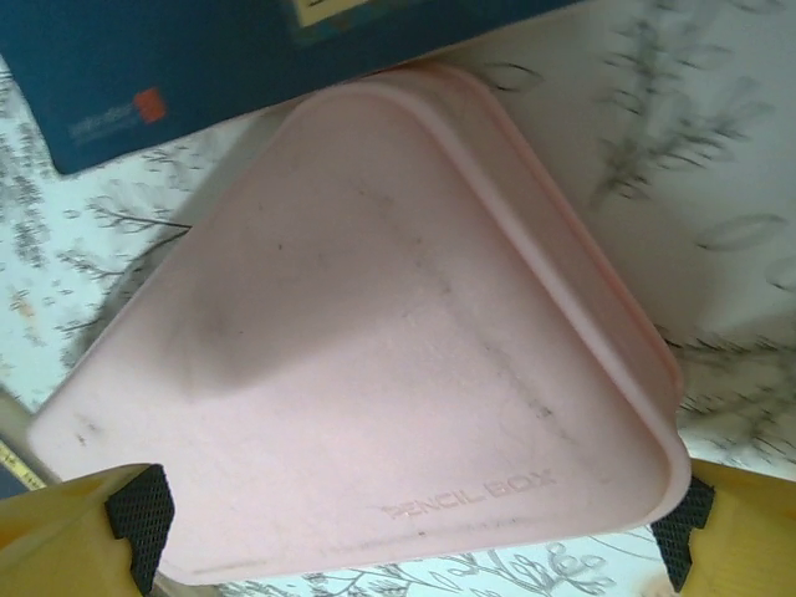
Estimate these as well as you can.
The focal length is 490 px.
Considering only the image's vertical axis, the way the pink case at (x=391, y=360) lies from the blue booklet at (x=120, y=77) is down.
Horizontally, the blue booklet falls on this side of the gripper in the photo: left
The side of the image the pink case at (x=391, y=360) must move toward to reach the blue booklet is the left.
